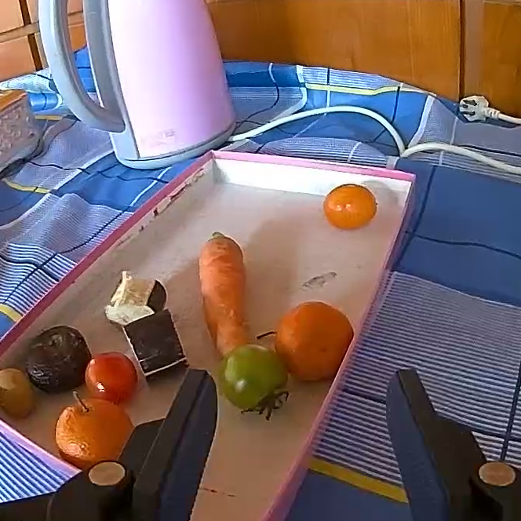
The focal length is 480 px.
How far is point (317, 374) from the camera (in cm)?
23.4
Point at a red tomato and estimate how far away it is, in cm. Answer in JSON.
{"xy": [111, 376], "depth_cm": 22.8}
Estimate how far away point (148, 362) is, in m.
0.23
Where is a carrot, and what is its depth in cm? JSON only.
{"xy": [224, 292], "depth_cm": 27.4}
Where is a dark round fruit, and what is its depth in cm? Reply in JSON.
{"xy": [57, 357], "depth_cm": 23.9}
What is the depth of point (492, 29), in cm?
48.2
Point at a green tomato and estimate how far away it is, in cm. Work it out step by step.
Position in the image: (251, 376)
Endpoints: (220, 372), (286, 387)
Apparent size = √((286 − 220)² + (387 − 372)²) = 68 px
True size ≈ 3.3 cm
Distance = focal length × true size / apparent size = 480 × 3.3 / 68 = 23.3 cm
